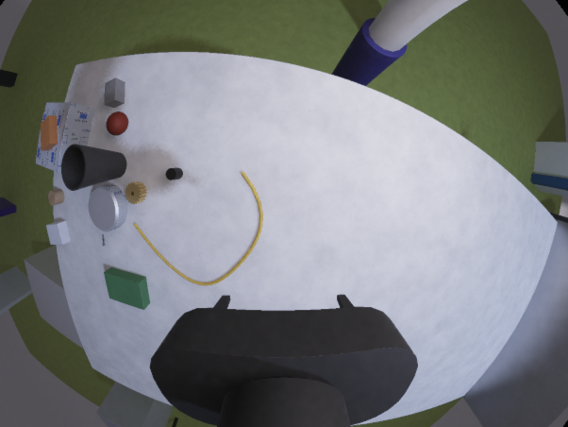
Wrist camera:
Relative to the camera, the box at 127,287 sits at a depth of 330 mm.
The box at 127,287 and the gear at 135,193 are 187 mm apart.
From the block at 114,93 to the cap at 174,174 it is 201 mm.
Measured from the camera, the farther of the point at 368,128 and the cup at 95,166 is the point at 368,128.
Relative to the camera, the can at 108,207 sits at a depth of 293 mm.
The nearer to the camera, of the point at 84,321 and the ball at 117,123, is the ball at 117,123.
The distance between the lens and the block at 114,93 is 257 mm.
